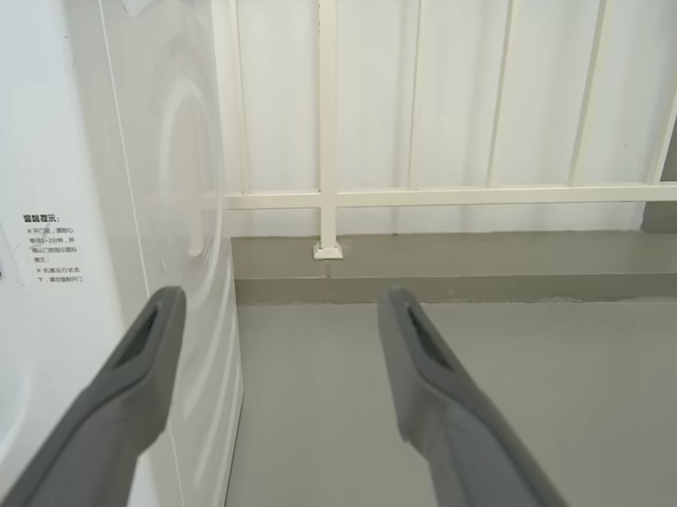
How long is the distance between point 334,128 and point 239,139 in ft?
0.715

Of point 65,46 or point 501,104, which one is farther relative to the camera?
point 501,104

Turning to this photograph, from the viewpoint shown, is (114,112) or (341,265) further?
(341,265)

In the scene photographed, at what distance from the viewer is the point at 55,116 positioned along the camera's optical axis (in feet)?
0.789

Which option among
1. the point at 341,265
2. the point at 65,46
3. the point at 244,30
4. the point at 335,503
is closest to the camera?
the point at 65,46

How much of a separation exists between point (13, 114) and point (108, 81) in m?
0.057

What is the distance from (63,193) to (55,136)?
0.033 metres

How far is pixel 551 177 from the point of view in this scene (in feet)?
4.021

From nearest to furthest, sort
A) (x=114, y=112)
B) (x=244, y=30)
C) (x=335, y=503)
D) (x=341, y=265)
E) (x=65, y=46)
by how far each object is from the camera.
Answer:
(x=65, y=46), (x=114, y=112), (x=335, y=503), (x=244, y=30), (x=341, y=265)

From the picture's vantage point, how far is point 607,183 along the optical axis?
124.2 centimetres

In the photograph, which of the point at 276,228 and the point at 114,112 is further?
the point at 276,228

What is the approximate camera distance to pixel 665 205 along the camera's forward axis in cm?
131.3

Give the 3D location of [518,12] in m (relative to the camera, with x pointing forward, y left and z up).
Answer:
(1.008, -0.359, 0.488)

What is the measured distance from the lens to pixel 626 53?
112.1cm

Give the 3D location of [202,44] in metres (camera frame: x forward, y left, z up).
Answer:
(0.503, 0.148, 0.229)

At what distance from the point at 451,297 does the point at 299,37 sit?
0.660 metres

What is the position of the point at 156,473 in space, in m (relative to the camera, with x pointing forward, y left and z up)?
(0.355, 0.134, -0.163)

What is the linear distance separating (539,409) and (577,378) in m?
0.118

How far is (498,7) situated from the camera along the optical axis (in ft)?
3.458

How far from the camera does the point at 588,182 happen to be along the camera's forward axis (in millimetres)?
1237

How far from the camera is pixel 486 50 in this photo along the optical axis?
1.088m

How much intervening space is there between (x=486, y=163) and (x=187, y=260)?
921mm

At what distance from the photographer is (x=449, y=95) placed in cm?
112.3
